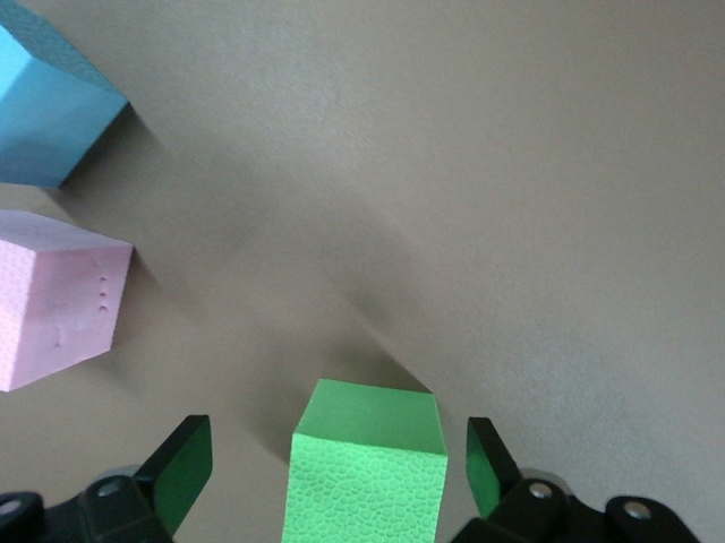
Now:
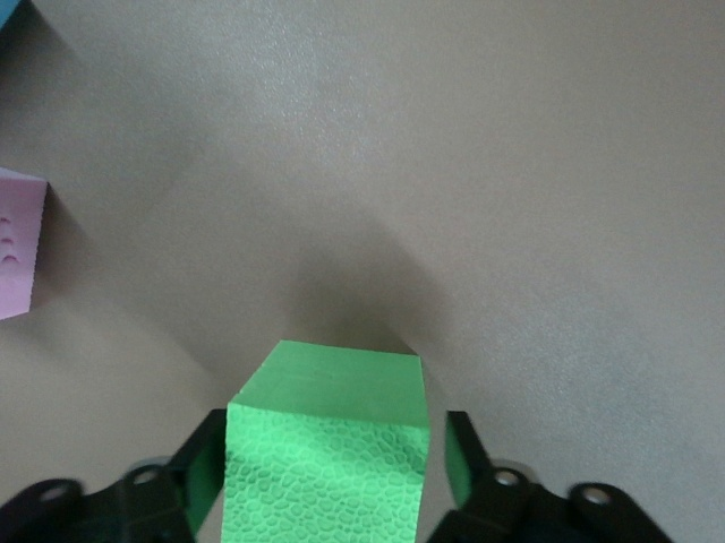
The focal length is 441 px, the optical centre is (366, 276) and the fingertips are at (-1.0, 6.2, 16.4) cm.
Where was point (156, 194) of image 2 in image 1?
[223, 257]
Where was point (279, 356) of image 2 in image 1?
[322, 394]
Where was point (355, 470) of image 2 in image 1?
[389, 487]
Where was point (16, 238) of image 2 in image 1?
[108, 292]
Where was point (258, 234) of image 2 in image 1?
[305, 292]
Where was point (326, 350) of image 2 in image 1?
[359, 388]
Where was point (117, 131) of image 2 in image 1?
[193, 207]
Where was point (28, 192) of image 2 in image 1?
[120, 256]
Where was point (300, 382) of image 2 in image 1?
[343, 416]
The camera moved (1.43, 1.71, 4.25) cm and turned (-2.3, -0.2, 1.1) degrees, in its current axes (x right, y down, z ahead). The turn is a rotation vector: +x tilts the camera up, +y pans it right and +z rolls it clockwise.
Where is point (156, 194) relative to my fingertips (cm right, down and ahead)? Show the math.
Match in image 1: (223, 257)
Lens distortion: small
Without the rotation = (223, 257) rotated by (2.3, 0.2, -1.1) degrees = (224, 242)
Shift in x = 224 − 156 = 68 px
Pixels from centre = 224 − 366 = -142 px
Depth = (focal length × move right − pixels from centre × move ahead) / shift = (441 × 1.43 − (-142) × 4.25) / 68 = (630.63 − (-603.5)) / 68 = 1234.13 / 68 = 18.1 cm
Right of the camera = (x − centre x) × depth / focal length = (156 − 366) × 18.1 / 441 = -8.6 cm
Down from the camera = (y − centre y) × depth / focal length = (194 − 276) × 18.1 / 441 = -3.4 cm
Offset = (right, down, depth) − fingertips = (-8.6, -3.4, 18.1) − (-1.0, 6.2, 16.4) = (-7.6, -9.6, 1.7) cm
Is that point where the fingertips would close? no
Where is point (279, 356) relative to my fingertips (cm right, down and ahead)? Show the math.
Match in image 1: (322, 394)
Lens distortion: small
Without the rotation = (322, 394) rotated by (2.3, 0.2, -1.1) degrees = (326, 376)
Shift in x = 326 − 279 = 47 px
Pixels from centre = 326 − 366 = -40 px
Depth = (focal length × move right − pixels from centre × move ahead) / shift = (441 × 1.43 − (-40) × 4.25) / 47 = (630.63 − (-170)) / 47 = 800.63 / 47 = 17.0 cm
Right of the camera = (x − centre x) × depth / focal length = (279 − 366) × 17.0 / 441 = -3.4 cm
Down from the camera = (y − centre y) × depth / focal length = (356 − 276) × 17.0 / 441 = 3.1 cm
Offset = (right, down, depth) − fingertips = (-3.4, 3.1, 17.0) − (-1.0, 6.2, 16.4) = (-2.4, -3.1, 0.6) cm
Is that point where the fingertips would close? no
